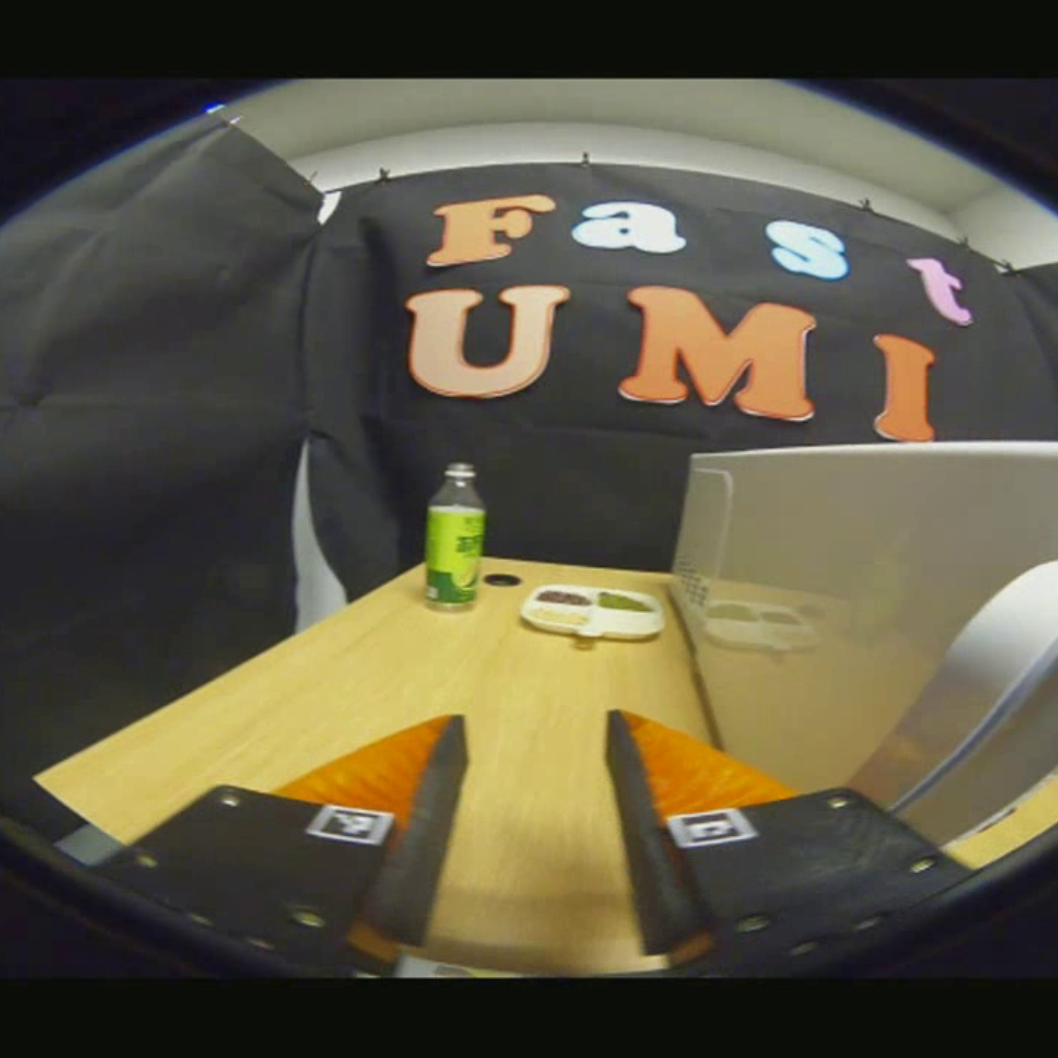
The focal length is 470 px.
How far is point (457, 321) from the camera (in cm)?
87.0
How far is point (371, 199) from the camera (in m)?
0.858
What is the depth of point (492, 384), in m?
0.887
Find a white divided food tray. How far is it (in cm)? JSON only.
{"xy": [570, 614], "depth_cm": 57.9}
